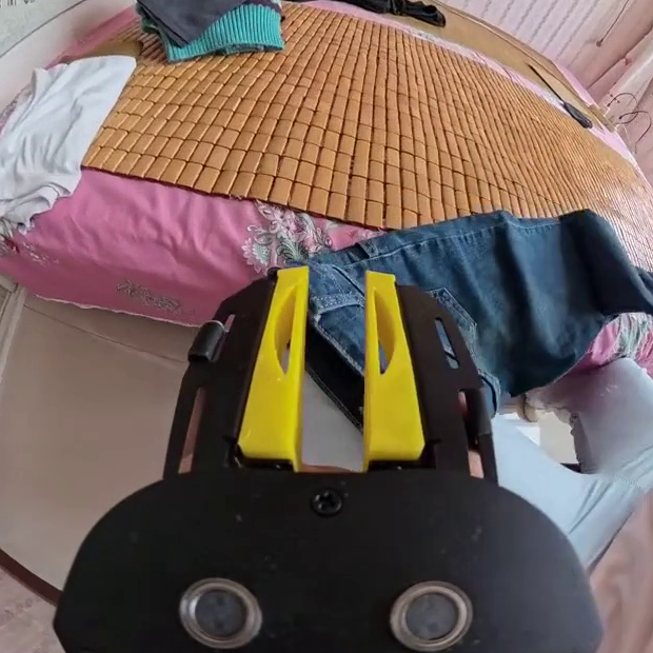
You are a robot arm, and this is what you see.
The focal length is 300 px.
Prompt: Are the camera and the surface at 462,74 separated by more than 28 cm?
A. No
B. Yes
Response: B

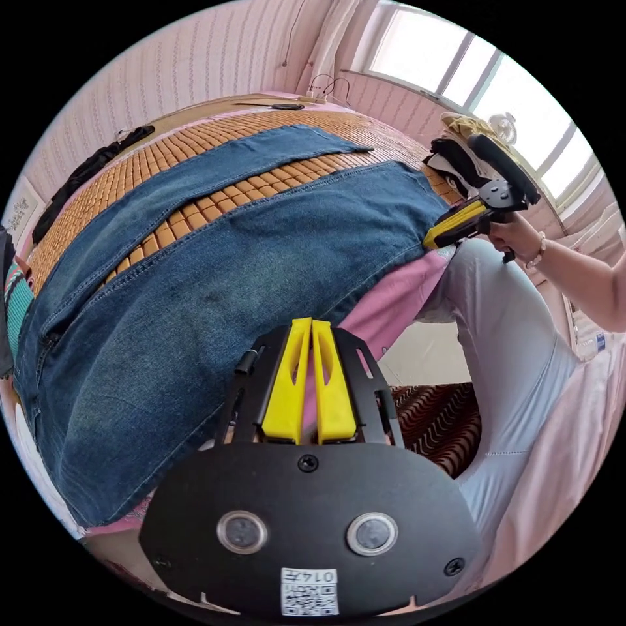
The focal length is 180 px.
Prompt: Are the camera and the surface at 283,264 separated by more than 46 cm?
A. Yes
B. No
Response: B

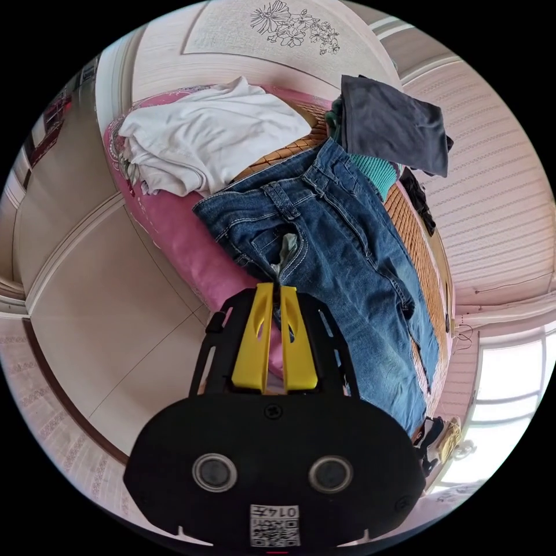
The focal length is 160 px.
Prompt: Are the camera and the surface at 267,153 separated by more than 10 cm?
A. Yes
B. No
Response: A

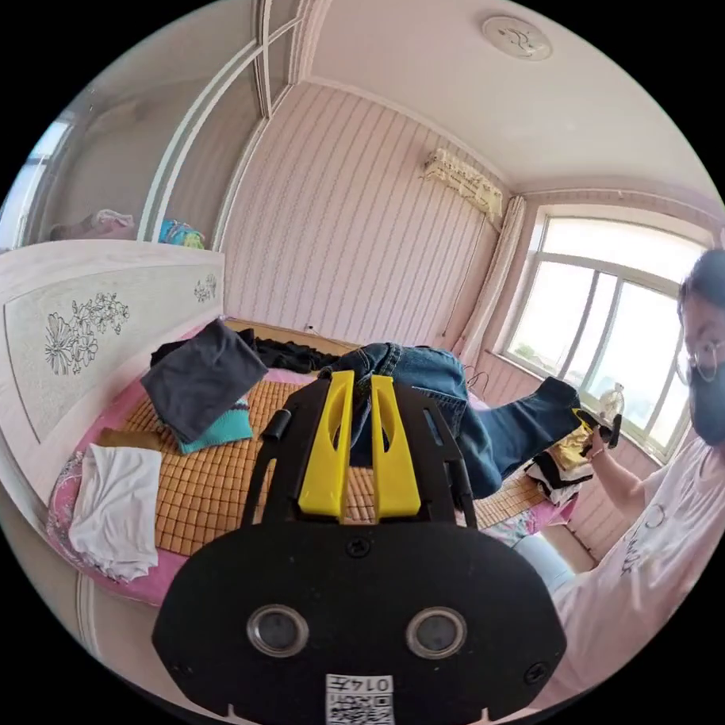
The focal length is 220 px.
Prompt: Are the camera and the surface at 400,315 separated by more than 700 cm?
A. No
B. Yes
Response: A

